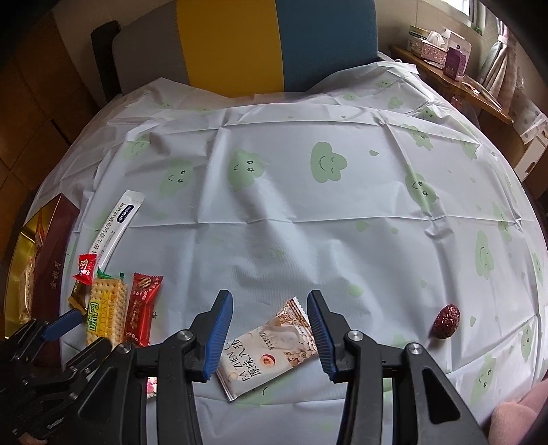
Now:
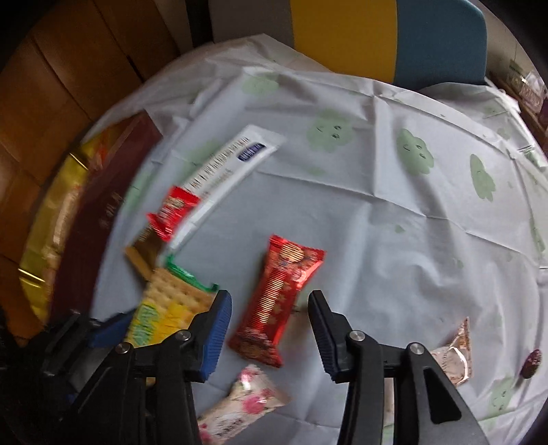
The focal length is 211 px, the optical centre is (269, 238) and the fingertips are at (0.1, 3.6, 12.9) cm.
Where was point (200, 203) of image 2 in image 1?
[100, 259]
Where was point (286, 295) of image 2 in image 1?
[139, 309]
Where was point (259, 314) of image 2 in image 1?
[130, 322]
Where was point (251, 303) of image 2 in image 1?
[127, 317]
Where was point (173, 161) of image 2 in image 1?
[84, 231]
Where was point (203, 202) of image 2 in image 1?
[102, 257]
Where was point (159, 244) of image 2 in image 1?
[84, 290]
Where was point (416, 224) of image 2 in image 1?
[234, 232]
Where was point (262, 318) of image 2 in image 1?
[131, 325]
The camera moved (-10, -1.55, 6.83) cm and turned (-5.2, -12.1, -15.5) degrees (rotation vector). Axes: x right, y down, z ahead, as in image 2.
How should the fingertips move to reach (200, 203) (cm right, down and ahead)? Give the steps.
Match in image 1: (100, 259)
Lens distortion: too large to triangulate
Depth ≈ 16.0 cm
Right of the camera ≈ -5.4 cm
Down from the camera ≈ -2.8 cm
Offset = (right, down, depth) - fingertips = (-5.4, -2.8, 16.0) - (0.1, 3.6, 12.9) = (-5.5, -6.4, 3.1) cm
Between the fingers? no
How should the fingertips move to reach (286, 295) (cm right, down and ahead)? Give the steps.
Match in image 1: (139, 309)
Lens distortion: too large to triangulate
Depth ≈ 11.7 cm
Right of the camera = (x - centre x) · depth / focal length = (286 - 269) · 11.7 / 211 = 0.9 cm
Down from the camera = (y - centre y) · depth / focal length = (295 - 238) · 11.7 / 211 = 3.2 cm
Offset = (right, down, depth) - fingertips = (0.9, 3.2, 11.7) - (0.1, 3.6, 12.9) = (0.8, -0.4, -1.2) cm
Between the fingers? yes
